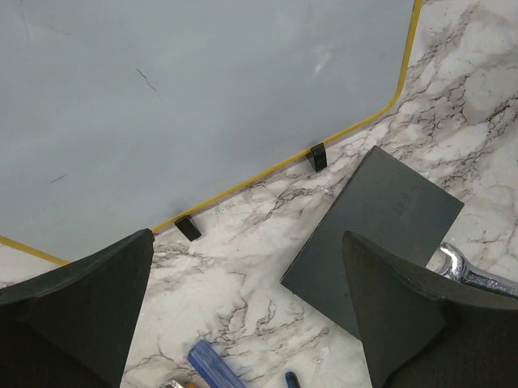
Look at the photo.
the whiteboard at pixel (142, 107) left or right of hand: left
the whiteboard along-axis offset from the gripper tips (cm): 9
